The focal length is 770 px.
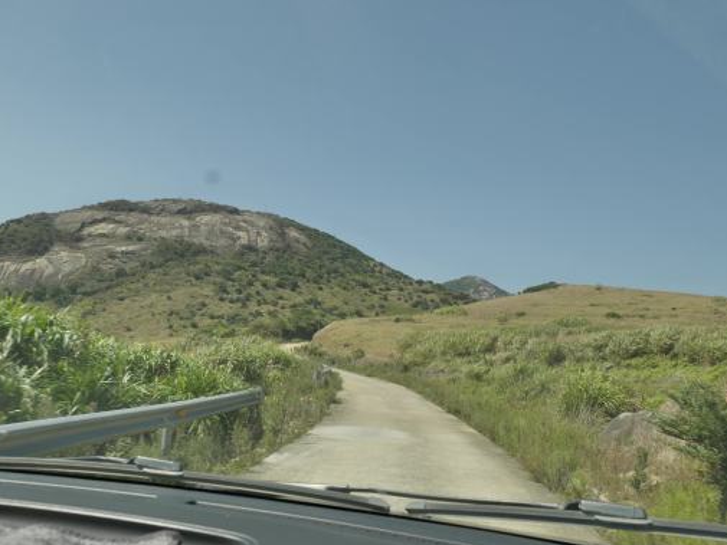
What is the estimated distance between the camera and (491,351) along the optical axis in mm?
45206

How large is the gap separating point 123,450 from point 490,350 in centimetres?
3797

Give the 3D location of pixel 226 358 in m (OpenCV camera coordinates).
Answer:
(-3.93, 2.49, 22.46)

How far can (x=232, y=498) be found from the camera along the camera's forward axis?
2.98m

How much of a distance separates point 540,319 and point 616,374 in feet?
158

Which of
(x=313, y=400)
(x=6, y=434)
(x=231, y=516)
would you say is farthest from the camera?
(x=313, y=400)

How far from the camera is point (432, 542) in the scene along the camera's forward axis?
2268mm

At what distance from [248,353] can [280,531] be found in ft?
72.6

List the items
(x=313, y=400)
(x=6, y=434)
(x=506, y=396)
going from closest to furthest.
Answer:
(x=6, y=434), (x=313, y=400), (x=506, y=396)

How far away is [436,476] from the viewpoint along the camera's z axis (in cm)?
1014

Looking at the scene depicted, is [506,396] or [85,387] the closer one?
[85,387]

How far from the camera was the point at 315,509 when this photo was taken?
281 centimetres

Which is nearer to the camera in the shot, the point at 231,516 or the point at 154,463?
the point at 231,516

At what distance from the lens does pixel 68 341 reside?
36.8ft

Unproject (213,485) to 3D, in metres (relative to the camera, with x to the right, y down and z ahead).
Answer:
(-0.61, 0.87, 3.20)

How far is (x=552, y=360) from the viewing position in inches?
1295

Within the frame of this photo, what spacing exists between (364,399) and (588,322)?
34.2m

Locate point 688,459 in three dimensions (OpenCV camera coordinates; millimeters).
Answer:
(3960, 2278, 9301)

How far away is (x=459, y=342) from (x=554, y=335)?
25.3 ft

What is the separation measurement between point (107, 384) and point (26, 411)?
219cm

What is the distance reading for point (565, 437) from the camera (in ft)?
41.1

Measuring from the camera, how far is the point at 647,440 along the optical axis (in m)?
12.0

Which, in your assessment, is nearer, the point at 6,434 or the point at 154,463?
the point at 154,463
